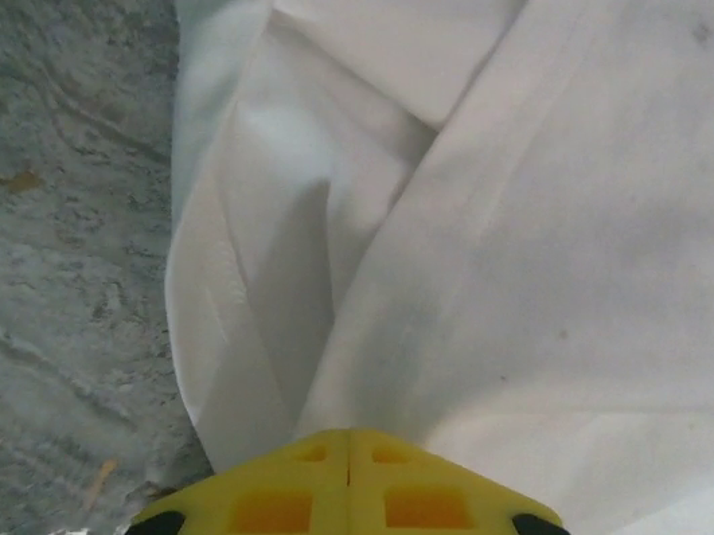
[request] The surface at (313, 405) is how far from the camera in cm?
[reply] About 12.0 cm
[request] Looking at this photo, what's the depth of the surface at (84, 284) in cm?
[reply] About 11.1 cm
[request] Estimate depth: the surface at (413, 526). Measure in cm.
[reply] About 7.3 cm
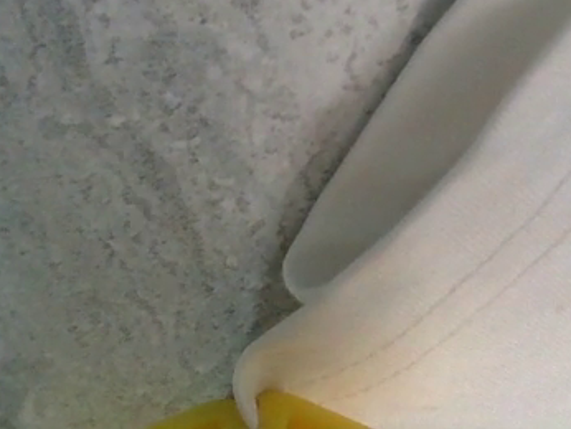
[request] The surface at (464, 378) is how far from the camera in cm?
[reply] About 9.8 cm
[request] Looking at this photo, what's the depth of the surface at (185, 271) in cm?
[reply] About 7.9 cm
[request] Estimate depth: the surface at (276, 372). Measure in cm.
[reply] About 8.7 cm
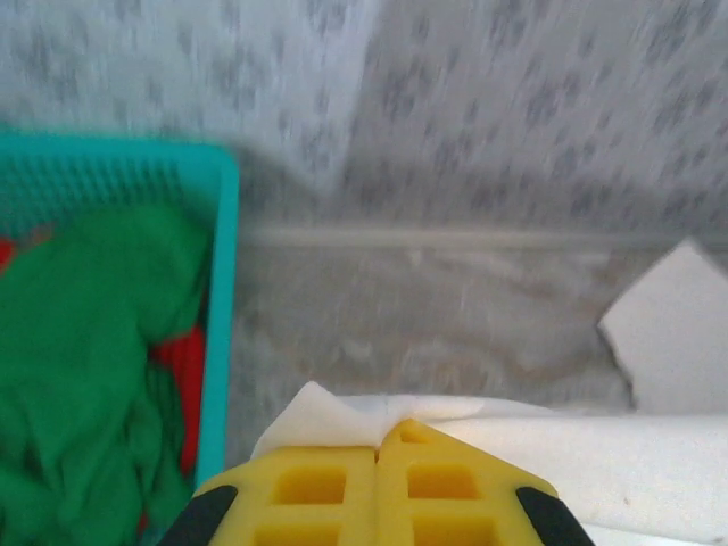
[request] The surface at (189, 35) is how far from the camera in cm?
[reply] About 27.1 cm
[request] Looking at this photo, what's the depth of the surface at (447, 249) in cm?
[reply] About 46.0 cm
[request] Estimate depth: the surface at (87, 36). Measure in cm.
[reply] About 26.7 cm
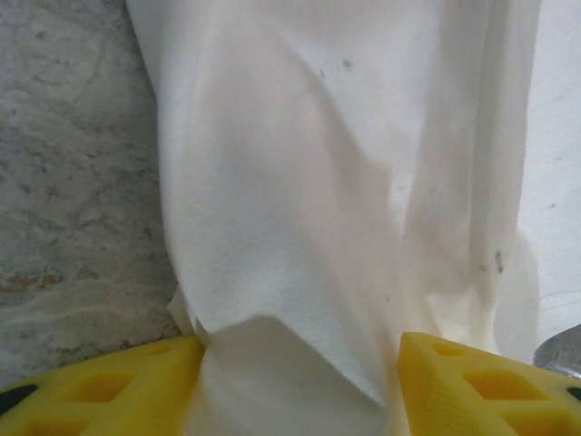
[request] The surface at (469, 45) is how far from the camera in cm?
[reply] About 12.0 cm
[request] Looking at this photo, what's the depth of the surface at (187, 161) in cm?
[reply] About 7.2 cm
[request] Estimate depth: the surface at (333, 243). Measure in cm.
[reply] About 9.2 cm
